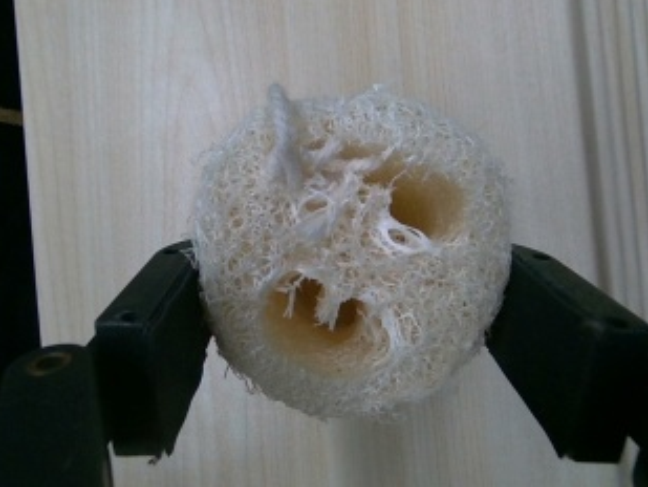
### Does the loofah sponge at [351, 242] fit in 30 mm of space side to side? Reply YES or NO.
NO

